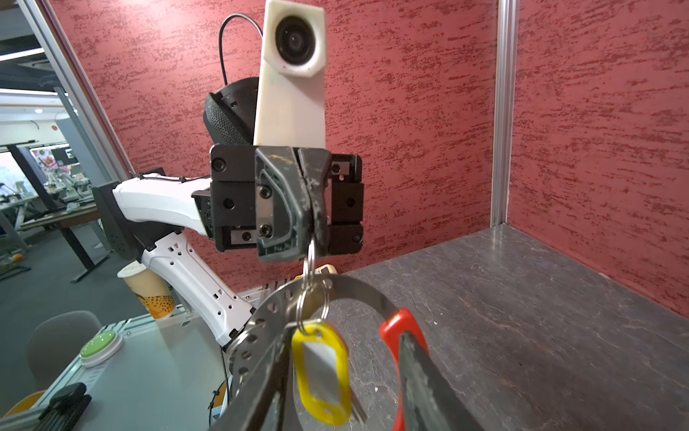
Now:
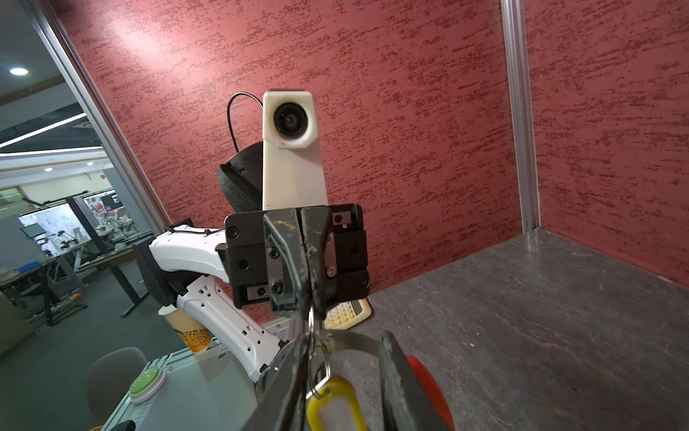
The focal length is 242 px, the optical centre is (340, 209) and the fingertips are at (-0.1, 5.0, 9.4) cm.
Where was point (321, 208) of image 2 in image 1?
[320, 150]
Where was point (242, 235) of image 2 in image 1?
[229, 169]
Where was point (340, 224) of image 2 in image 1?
[337, 175]
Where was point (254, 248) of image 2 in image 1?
[242, 187]
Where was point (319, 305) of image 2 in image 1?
[321, 239]
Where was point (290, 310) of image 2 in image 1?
[282, 251]
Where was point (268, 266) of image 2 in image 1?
[258, 207]
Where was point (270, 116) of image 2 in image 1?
[272, 30]
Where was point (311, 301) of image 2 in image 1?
[312, 233]
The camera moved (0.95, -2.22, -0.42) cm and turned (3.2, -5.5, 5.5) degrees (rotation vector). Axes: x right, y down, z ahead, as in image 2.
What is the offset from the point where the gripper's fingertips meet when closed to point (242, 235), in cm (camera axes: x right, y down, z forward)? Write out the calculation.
In image 1: (229, 169)
Lens distortion: small, but non-square pixels can throw off triangulation
Estimated depth ≈ 16.3 cm
Right of the camera = (x − centre x) × depth / focal length = (242 − 340) × 16.3 / 242 = -6.6 cm
Down from the camera = (y − centre y) × depth / focal length = (235 − 209) × 16.3 / 242 = 1.8 cm
Offset = (right, down, depth) − fingertips = (-6.6, 1.8, 16.3) − (-0.1, 5.0, 9.4) = (-6.5, -3.2, 6.9) cm
Between the fingers? no
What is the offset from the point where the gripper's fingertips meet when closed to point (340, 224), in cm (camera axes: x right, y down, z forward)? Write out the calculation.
In image 1: (337, 175)
Lens distortion: small, but non-square pixels can throw off triangulation
Estimated depth ≈ 19.2 cm
Right of the camera = (x − centre x) × depth / focal length = (340 − 340) × 19.2 / 242 = 0.0 cm
Down from the camera = (y − centre y) × depth / focal length = (224 − 209) × 19.2 / 242 = 1.2 cm
Offset = (right, down, depth) − fingertips = (0.0, 1.2, 19.2) − (-0.1, 5.0, 9.4) = (0.1, -3.8, 9.8) cm
Between the fingers? no
